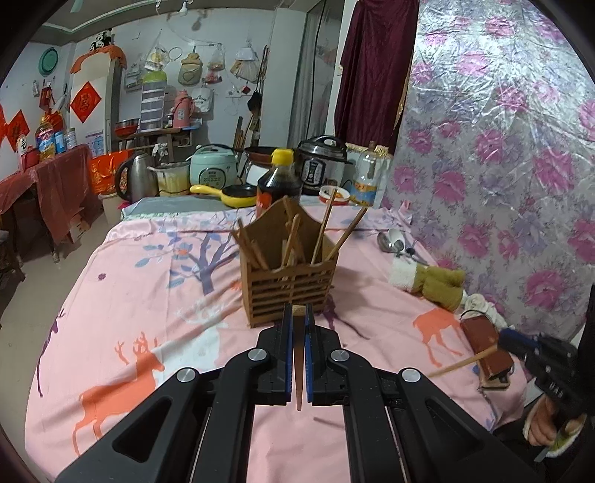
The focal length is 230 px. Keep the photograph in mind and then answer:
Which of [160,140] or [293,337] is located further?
[160,140]

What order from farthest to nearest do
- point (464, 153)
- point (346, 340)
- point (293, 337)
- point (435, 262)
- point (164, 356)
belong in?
point (435, 262) > point (464, 153) > point (346, 340) > point (164, 356) > point (293, 337)

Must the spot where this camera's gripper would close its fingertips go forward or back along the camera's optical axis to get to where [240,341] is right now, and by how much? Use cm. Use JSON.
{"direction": "forward", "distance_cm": 20.8}

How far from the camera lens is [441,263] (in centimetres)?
64.7

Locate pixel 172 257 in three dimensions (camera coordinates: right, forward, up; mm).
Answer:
(-301, 486, -11)

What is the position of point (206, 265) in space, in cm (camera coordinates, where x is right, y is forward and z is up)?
(-20.5, 48.3, -2.8)

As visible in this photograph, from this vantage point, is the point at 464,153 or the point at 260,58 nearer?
the point at 464,153

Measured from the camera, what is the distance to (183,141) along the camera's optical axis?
1.758 meters

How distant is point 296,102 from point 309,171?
153.7 cm

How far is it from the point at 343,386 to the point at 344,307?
1.220ft

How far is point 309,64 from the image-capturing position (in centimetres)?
174.6

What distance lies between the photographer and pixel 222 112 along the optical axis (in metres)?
1.979

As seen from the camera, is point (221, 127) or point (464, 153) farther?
point (221, 127)

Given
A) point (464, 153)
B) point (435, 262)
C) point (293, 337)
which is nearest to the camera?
point (293, 337)

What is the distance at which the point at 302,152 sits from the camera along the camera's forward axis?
100.4 cm

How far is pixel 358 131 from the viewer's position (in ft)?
3.249

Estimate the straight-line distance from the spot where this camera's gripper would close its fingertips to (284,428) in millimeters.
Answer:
216

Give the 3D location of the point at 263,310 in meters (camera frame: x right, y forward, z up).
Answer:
(-0.058, 0.359, -0.093)

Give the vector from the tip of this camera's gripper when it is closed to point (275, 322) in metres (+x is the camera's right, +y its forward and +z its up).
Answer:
(-0.042, 0.257, -0.087)

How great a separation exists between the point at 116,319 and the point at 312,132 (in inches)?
79.68

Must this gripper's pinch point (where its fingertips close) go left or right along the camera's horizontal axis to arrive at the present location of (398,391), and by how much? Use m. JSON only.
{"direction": "right", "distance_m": 0.034}

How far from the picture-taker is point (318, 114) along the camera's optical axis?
185.1 cm

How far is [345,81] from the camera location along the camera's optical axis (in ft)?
3.085

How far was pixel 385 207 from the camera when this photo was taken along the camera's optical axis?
0.861 metres

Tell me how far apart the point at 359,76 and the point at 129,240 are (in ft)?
4.027

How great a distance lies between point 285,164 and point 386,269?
0.368 meters

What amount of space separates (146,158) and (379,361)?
1.104 meters
